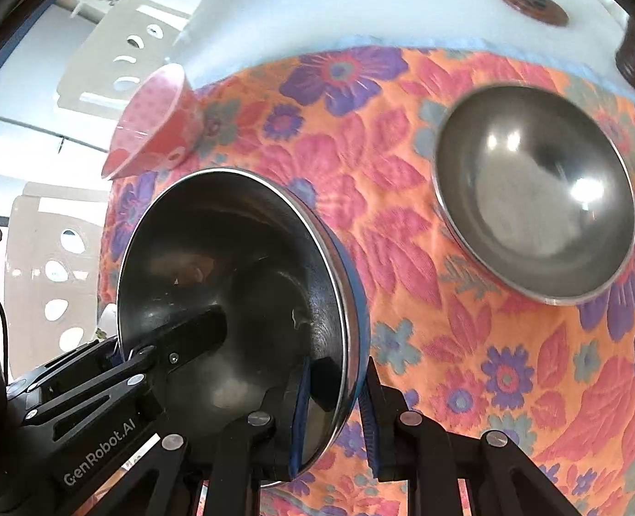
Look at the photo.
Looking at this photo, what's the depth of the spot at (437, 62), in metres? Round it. Depth: 0.17 metres.
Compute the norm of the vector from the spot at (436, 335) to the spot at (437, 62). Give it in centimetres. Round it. Roughly 20 centimetres in a straight line.
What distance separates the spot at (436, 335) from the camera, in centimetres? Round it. Roughly 15 centimetres from the viewpoint.
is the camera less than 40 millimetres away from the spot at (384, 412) no
